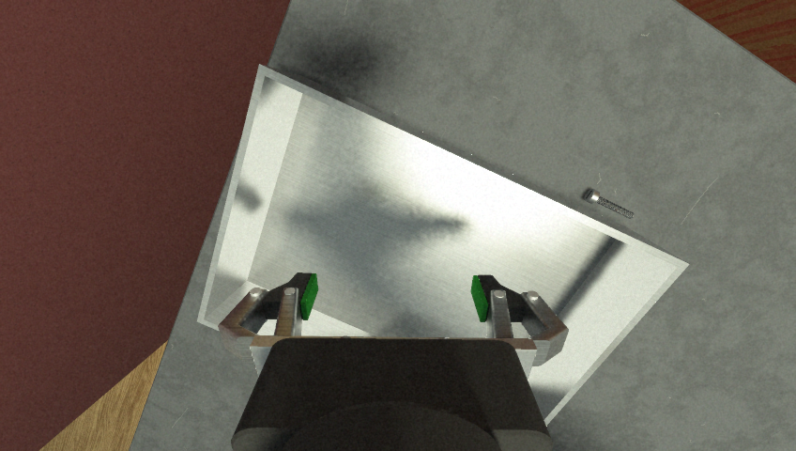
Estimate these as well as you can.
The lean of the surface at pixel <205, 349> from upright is 90 deg.
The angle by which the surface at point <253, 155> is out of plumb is 0 deg.
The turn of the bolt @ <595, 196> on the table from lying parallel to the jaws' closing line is 24 deg.
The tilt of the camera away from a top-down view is 20 deg.
